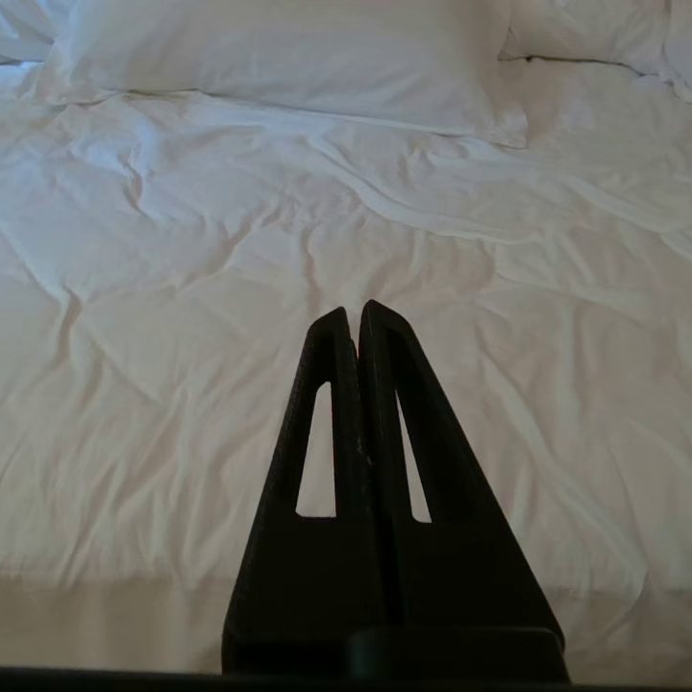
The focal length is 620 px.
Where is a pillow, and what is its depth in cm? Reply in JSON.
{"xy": [386, 61], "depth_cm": 93.2}
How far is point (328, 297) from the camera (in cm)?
64.2
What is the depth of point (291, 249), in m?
0.71
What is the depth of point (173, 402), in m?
0.54
